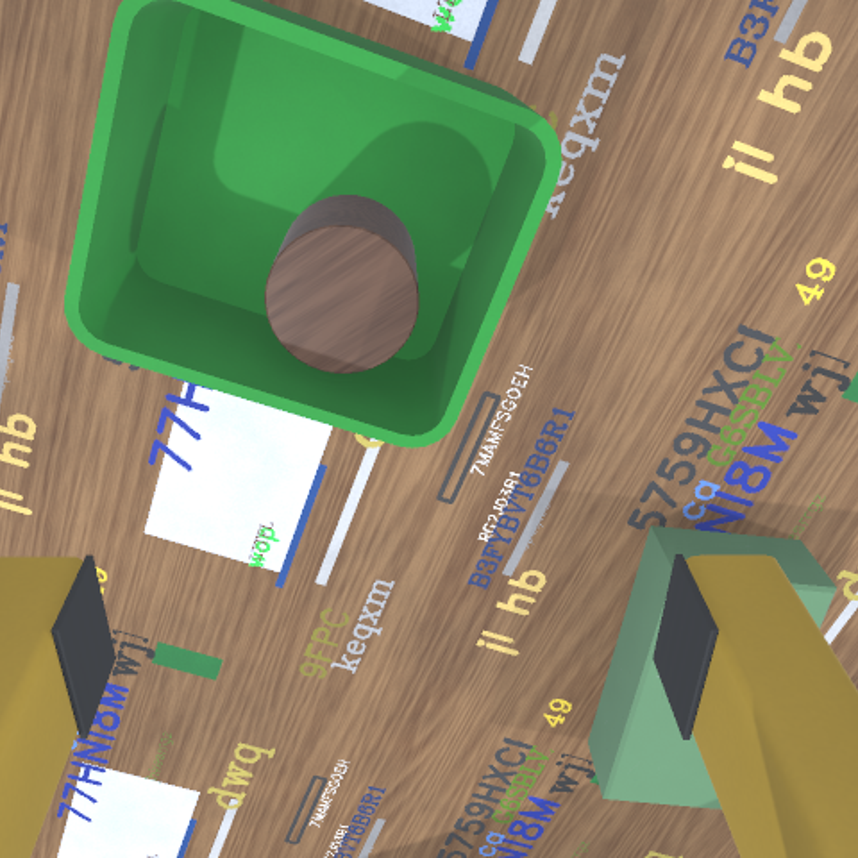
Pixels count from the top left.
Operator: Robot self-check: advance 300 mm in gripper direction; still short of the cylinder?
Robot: no
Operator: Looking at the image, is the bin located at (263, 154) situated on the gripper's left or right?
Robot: left
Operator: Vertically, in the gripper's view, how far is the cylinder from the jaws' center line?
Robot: up by 8 mm
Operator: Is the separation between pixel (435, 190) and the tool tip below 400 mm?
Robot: yes
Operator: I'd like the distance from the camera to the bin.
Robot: 242 mm
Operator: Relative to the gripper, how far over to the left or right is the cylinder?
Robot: left by 10 mm
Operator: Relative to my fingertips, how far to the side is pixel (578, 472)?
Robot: right by 67 mm
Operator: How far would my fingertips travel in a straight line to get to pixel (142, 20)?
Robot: 140 mm
